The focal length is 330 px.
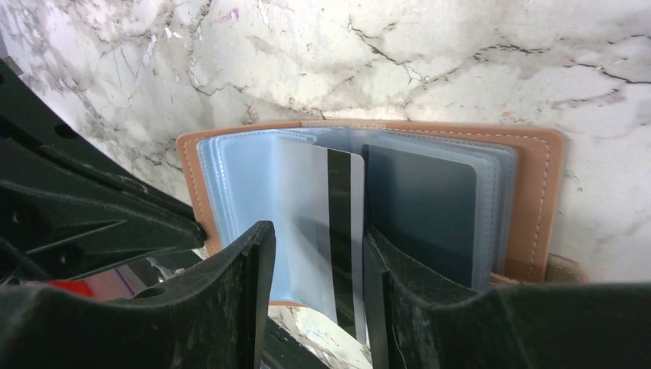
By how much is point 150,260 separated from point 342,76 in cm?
32.9

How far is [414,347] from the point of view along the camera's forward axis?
0.217ft

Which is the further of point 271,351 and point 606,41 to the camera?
point 271,351

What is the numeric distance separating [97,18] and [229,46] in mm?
174

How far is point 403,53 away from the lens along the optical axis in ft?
0.39

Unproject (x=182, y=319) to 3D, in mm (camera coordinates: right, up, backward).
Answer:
(-28, -26, -64)

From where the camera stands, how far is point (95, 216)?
0.505 feet

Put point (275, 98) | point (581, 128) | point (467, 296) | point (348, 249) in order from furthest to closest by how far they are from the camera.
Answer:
point (275, 98) > point (348, 249) > point (581, 128) > point (467, 296)

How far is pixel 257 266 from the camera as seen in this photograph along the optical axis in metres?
0.12

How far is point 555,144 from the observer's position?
0.320ft

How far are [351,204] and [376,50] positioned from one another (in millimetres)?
59

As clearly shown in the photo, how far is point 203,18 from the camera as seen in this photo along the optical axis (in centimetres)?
18.3

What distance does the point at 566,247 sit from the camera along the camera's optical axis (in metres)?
0.10

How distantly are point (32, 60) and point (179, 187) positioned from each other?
0.35 meters

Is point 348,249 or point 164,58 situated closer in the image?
point 348,249

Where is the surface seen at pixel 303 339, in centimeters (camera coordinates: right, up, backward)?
(-1.6, -10.3, -22.3)

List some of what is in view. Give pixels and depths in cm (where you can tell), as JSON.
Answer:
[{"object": "pale silver card", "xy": [307, 192], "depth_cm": 14.4}, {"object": "white marble table", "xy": [460, 62], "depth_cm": 10.8}, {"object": "clear sleeve", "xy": [238, 192]}]

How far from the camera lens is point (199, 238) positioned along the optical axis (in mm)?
163
